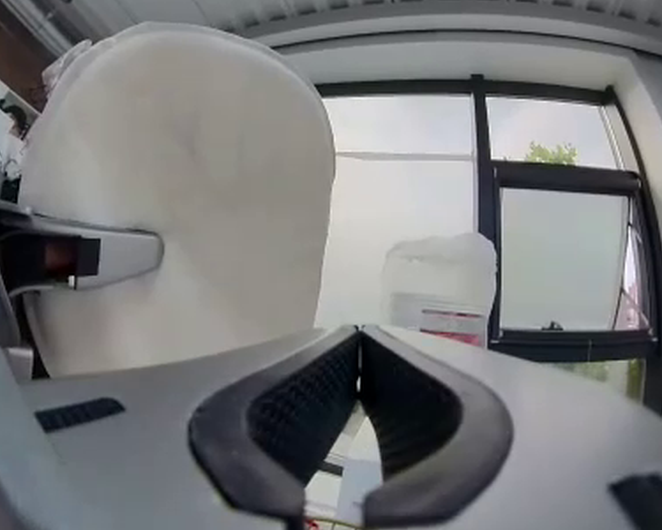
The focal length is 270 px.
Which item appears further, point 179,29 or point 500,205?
point 500,205

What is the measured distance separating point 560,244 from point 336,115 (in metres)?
1.52

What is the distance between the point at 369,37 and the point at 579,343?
6.300 feet

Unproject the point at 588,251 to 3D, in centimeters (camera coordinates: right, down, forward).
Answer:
(121.0, 1.2, 95.0)

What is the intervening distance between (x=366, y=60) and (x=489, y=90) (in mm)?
809

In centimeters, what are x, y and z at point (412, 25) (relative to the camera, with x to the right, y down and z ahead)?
(45.3, -134.2, 107.3)

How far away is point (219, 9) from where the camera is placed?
1.34 metres

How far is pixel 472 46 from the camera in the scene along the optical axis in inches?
40.02

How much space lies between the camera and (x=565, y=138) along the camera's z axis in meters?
1.06

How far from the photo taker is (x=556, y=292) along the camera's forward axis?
0.99 m

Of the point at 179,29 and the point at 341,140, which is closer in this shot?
the point at 179,29

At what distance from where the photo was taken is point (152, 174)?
0.14 metres

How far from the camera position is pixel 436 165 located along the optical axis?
126.7 cm

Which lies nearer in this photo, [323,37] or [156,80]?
[156,80]

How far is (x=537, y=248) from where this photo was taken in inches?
40.85

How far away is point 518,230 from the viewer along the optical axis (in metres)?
1.08

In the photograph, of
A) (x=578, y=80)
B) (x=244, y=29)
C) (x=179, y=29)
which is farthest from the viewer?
(x=244, y=29)

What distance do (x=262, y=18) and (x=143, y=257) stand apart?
2.19 m

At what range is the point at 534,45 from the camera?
0.86 metres

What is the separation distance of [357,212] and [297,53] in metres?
1.15

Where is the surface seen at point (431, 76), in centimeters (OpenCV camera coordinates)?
(63.3, -116.2, 131.8)

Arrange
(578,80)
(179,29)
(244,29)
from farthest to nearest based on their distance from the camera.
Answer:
(244,29)
(578,80)
(179,29)

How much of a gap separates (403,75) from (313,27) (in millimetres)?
670
